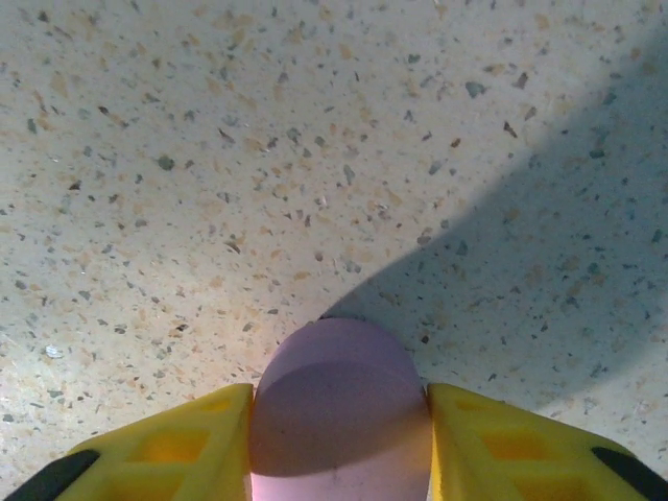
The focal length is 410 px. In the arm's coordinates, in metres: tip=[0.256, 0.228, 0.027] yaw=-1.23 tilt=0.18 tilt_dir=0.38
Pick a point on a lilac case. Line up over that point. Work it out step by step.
Lilac case: pixel (339, 402)
Where the gripper would land: (341, 406)
Gap right in the image ≈ 0.000 m
Gap up in the image ≈ 0.008 m
Image right, in the arm's axes = (cos(yaw), sin(yaw)) = (cos(-1.23), sin(-1.23)) = (0.334, -0.942)
Image up, in the arm's axes = (-sin(yaw), cos(yaw)) = (0.942, 0.334)
Move = gap right × image right + gap up × image up = 0.000 × (0.334, -0.942) + 0.008 × (0.942, 0.334) = (0.008, 0.003) m
Target = tip + move = (0.256, 0.228) + (0.008, 0.003) = (0.264, 0.231) m
Distance to move = √(0.008² + 0.003²) = 0.009 m
Lined up to begin with (within 0.02 m)? 0.009 < 0.02, so yes
